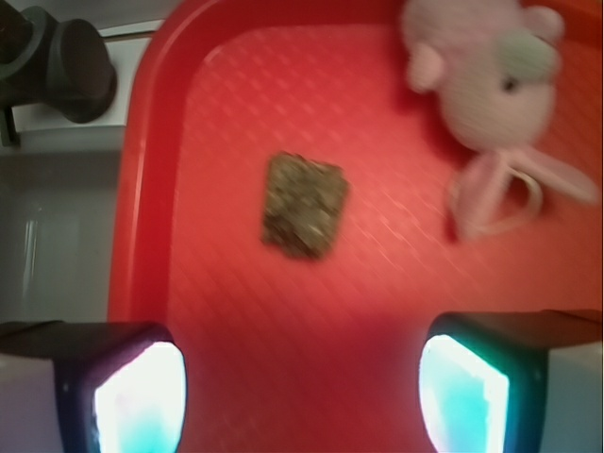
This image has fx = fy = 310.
Check whether the distance from the camera to the spot at pixel (149, 29) exceeds 7.5 cm. -> yes
depth of the spot at pixel (234, 245)
Answer in cm. -> 12.9 cm
i need the depth for the spot at pixel (562, 36)
Answer in cm. -> 11.3 cm
Distance from the spot at pixel (82, 244) to the spot at pixel (392, 16) in cm? -> 17.7 cm
Compute the norm of the vector from the spot at pixel (412, 109) to the spot at pixel (408, 161). Answer in cm. -> 2.2 cm
need distance the spot at pixel (562, 36) to the spot at pixel (149, 29)
Answer in cm. -> 18.6 cm
What's farther from the viewpoint: the spot at pixel (392, 16) or the spot at pixel (82, 244)? -> the spot at pixel (82, 244)
Guess how far the spot at pixel (408, 161) is from the lens. Answer in cm. -> 12.1 cm
